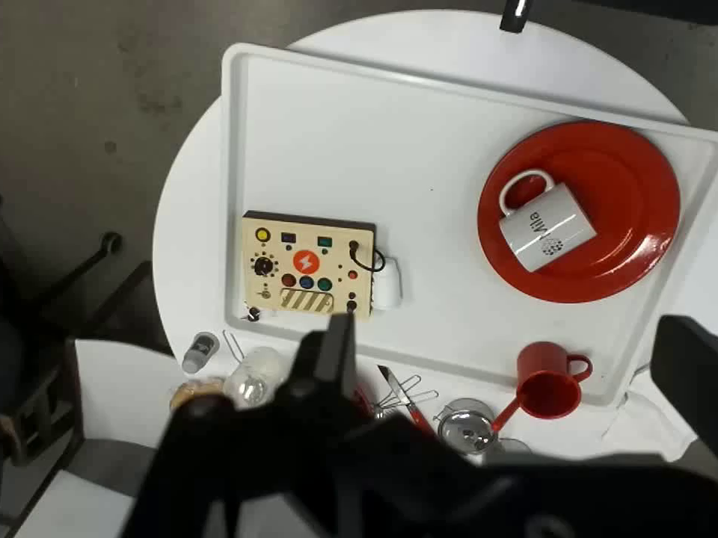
### Estimate the camera's range to the tray near (382, 149). Tell me briefly.
Roughly 755mm from the viewpoint.

### dist the surface at (542, 111) to the round white table near (196, 194)? Tell me briefly.
It comes to 522mm.

### What distance is the surface at (657, 63) from the camera at? Tell me briefly.
The camera is 1291mm from the surface at (657, 63).

### From where the camera stands, is the surface at (399, 345) or the surface at (611, 45) closer? Tell me briefly.
The closer one is the surface at (399, 345).

